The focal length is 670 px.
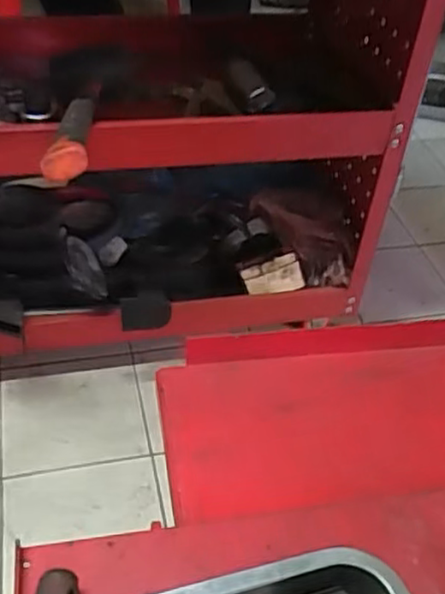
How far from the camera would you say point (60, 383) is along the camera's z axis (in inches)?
39.76

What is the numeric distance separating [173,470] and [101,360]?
1.757 feet

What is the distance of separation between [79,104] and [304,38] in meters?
0.38

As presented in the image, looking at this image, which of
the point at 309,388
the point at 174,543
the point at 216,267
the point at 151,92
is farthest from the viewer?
the point at 216,267

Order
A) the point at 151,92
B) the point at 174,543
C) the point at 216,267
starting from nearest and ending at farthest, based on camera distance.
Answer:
the point at 174,543
the point at 151,92
the point at 216,267

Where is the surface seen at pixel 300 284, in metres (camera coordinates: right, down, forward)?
(0.122, -0.019, 1.038)

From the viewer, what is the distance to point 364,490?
51.7 centimetres

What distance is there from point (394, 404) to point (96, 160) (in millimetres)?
451

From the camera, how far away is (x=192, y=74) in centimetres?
96.8

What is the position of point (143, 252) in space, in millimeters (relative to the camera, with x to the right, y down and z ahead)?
(-133, -74, 1136)

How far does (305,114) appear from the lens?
0.82 meters

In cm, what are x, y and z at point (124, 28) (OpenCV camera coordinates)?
(-14.0, -38.4, 97.5)

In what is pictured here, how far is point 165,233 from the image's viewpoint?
1.15 meters

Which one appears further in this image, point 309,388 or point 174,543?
point 309,388

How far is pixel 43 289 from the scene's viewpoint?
1.00 m

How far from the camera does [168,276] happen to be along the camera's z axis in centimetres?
103.9

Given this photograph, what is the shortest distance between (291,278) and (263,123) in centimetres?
28.7

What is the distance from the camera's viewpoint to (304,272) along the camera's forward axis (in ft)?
3.40

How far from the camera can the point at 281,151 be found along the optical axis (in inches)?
32.87

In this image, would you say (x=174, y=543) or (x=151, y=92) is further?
(x=151, y=92)

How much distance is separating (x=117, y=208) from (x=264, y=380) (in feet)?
2.22

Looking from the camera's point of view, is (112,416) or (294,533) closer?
(294,533)

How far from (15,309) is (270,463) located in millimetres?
509
